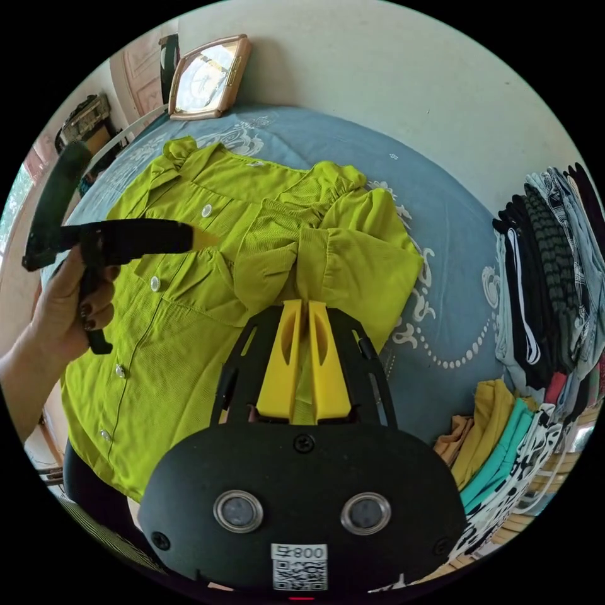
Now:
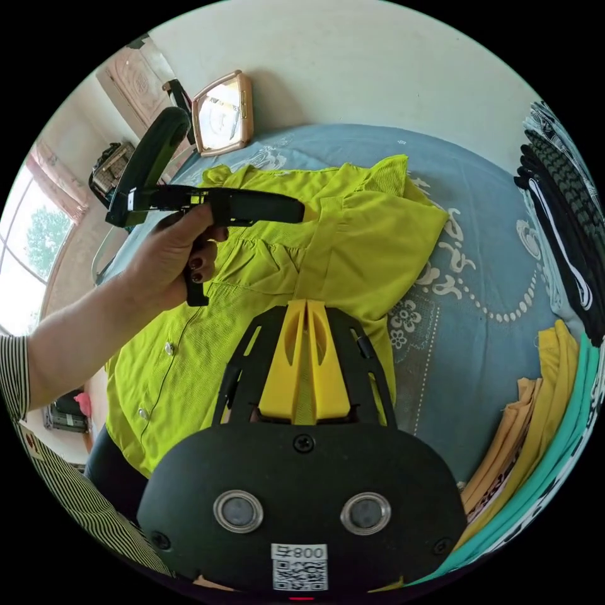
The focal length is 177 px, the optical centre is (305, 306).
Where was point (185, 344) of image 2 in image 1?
[137, 369]
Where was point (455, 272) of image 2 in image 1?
[416, 321]
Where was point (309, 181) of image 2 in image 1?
[284, 181]
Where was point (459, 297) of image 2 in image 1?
[414, 346]
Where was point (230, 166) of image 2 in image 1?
[198, 139]
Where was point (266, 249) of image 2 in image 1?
[226, 267]
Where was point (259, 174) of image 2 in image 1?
[228, 158]
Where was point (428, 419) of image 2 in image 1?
hidden
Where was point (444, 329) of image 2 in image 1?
[396, 375]
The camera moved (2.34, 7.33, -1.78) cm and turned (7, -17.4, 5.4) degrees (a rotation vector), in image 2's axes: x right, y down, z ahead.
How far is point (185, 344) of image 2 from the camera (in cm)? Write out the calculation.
In image 1: (137, 369)
Lens distortion: too large to triangulate
Estimated depth: about 24.4 cm
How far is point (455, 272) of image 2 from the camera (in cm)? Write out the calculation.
In image 1: (416, 321)
Lens distortion: too large to triangulate
Estimated depth: about 18.7 cm
